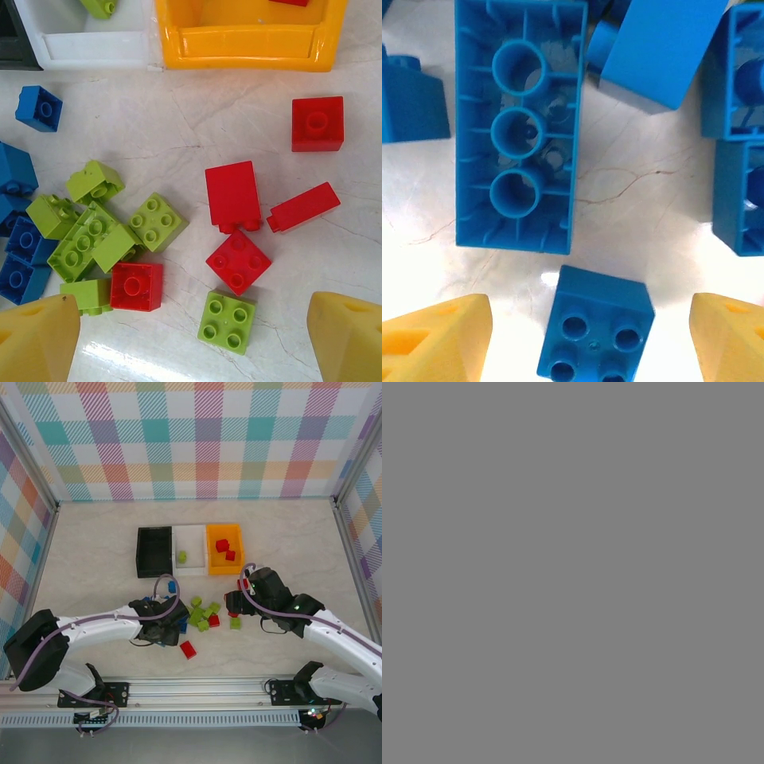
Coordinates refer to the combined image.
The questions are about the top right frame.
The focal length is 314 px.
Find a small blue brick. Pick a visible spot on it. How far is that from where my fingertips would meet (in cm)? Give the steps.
Where the fingertips would meet: at (590, 310), depth ≈ 9.3 cm
Small blue brick: at (596, 329), depth ≈ 9.5 cm
Forward = object depth − fingertip depth = 9.5 − 9.3 = 0.2 cm
Right of the fingertips ≈ 0.2 cm
Down from the fingertips ≈ 0.7 cm
Distance = √(forward² + right² + down²) = √(0.2² + 0.2² + 0.7²) = 0.8 cm
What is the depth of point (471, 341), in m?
0.079
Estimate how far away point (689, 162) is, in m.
0.103
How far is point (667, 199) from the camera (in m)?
0.106
